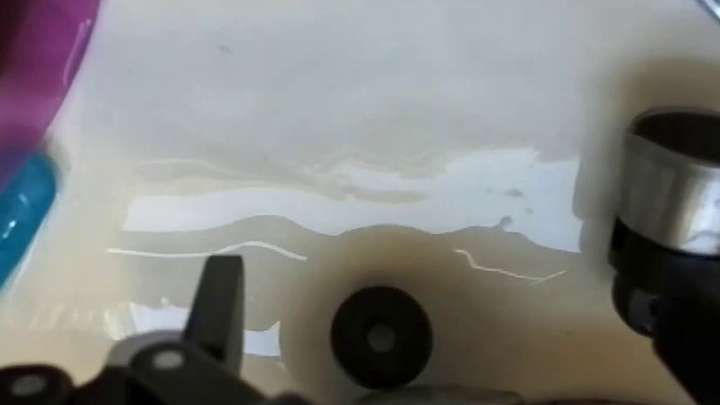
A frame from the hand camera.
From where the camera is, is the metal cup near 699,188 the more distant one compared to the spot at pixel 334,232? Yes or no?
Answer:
No
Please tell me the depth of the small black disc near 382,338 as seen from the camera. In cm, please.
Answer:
24.0 cm
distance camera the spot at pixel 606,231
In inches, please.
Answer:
9.3 in
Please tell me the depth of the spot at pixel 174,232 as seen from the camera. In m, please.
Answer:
0.231 m
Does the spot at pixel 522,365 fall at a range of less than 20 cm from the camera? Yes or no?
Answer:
No
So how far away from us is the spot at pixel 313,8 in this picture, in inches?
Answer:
8.1 in
